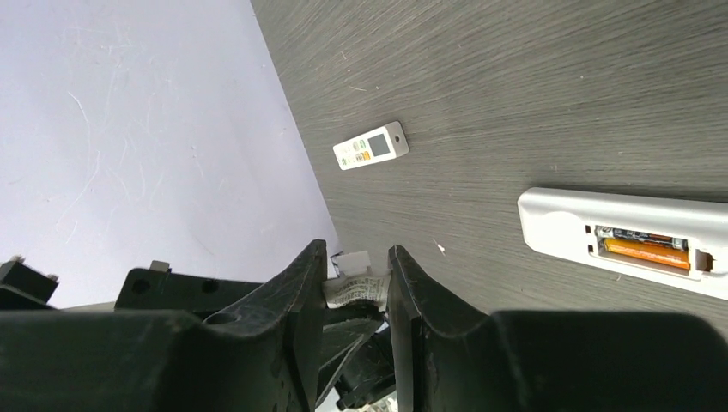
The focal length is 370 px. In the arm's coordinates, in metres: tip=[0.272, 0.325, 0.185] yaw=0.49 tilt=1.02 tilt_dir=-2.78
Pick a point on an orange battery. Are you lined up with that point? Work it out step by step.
Orange battery: at (663, 255)
Where the gripper would land, going straight down: (607, 131)
Gap right in the image ≈ 0.062 m
Gap up in the image ≈ -0.039 m
Image right, in the arm's axes = (cos(yaw), sin(yaw)) = (cos(0.49), sin(0.49)) = (0.882, 0.471)
Image up, in the arm's axes = (-sin(yaw), cos(yaw)) = (-0.471, 0.882)
Move = gap right × image right + gap up × image up = 0.062 × (0.882, 0.471) + (-0.039) × (-0.471, 0.882) = (0.073, -0.005) m
Target = tip + move = (0.272, 0.325) + (0.073, -0.005) = (0.345, 0.320) m
Distance to move = √(0.073² + (-0.005)²) = 0.073 m
Lined up (within 0.02 m)? 0.073 ≥ 0.02, so no
